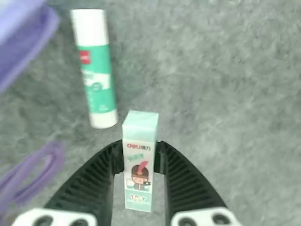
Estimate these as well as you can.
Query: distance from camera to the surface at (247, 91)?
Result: In this image, the depth of the surface at (247, 91) is roughly 16.6 centimeters.
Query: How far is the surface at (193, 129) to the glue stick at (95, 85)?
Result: The segment joining the surface at (193, 129) and the glue stick at (95, 85) has a length of 8.8 centimeters.
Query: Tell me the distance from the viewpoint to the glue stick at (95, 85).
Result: The distance from the camera to the glue stick at (95, 85) is 14.8 centimeters.
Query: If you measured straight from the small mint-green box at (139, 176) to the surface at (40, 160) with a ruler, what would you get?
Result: The actual distance between the small mint-green box at (139, 176) and the surface at (40, 160) is close to 11.7 centimeters.
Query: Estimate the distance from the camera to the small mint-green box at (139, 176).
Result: The small mint-green box at (139, 176) appears at a camera distance of 13.1 centimeters.
